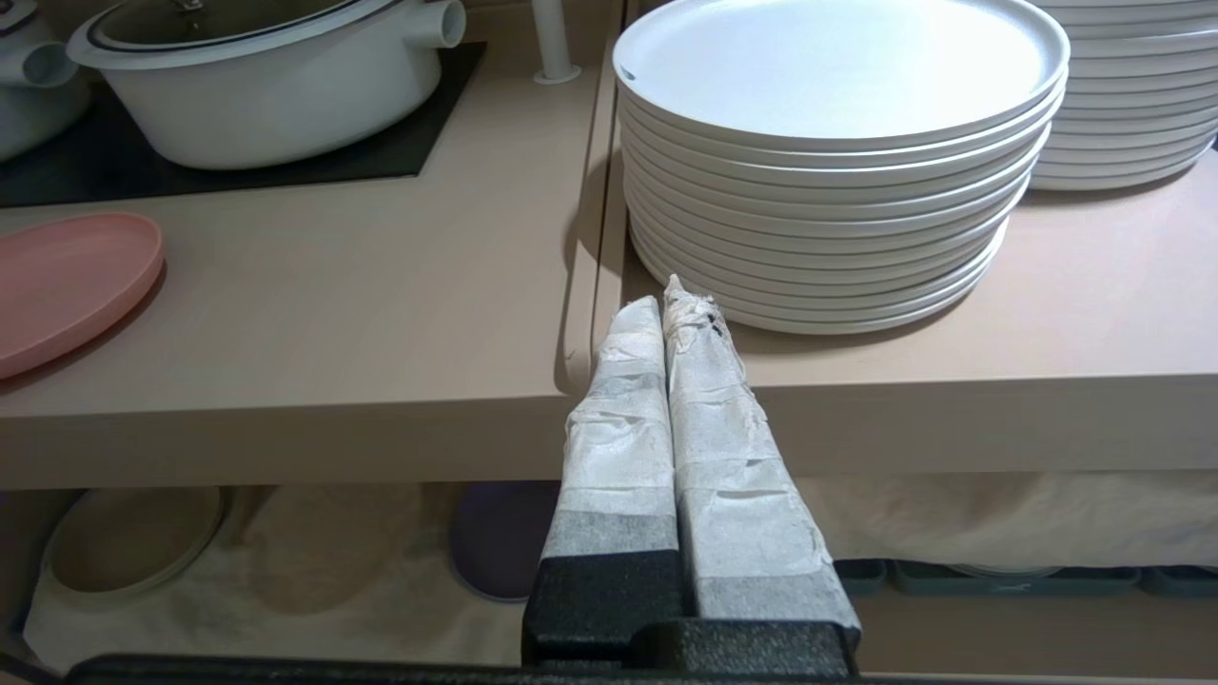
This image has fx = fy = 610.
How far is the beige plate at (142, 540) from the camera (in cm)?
81.0
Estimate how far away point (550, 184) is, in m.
0.51
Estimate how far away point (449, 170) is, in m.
0.55
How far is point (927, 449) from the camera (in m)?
0.35
